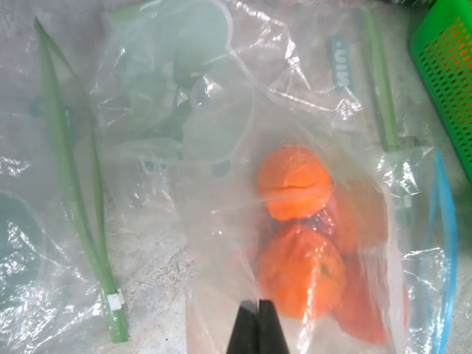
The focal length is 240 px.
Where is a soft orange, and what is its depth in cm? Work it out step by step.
Position in the image: (294, 182)
Opposite edges: (272, 153), (312, 214)
Size in pixels = sqrt((312 - 272)**2 + (214 - 153)**2) = 73 px
Real size ~ 7.1 cm
Depth = focal length * real size / size in pixels = 240 * 7.1 / 73 = 23.3 cm
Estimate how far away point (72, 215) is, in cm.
22.0
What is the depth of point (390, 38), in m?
0.335
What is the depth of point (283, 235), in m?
0.231
